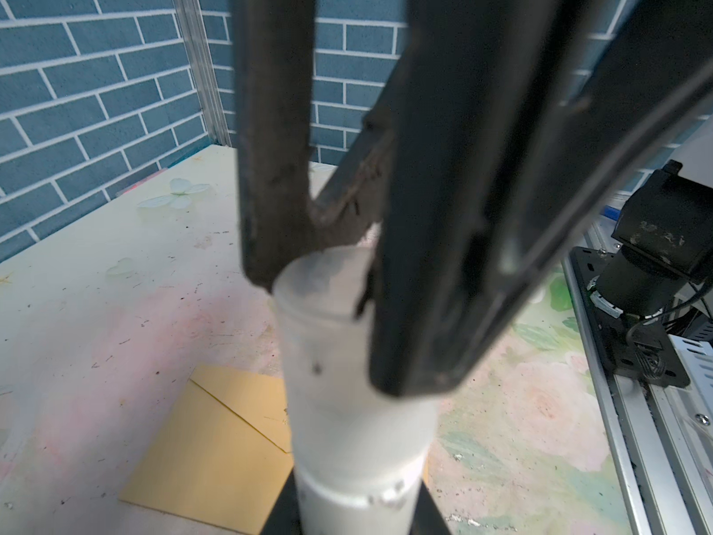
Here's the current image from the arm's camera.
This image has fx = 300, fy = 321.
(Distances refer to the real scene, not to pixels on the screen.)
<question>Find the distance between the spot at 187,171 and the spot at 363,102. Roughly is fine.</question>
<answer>~0.37 meters.</answer>
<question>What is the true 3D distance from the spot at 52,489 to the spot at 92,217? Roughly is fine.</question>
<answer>~0.40 meters.</answer>
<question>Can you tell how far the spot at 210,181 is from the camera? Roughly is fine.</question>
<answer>~0.57 meters.</answer>
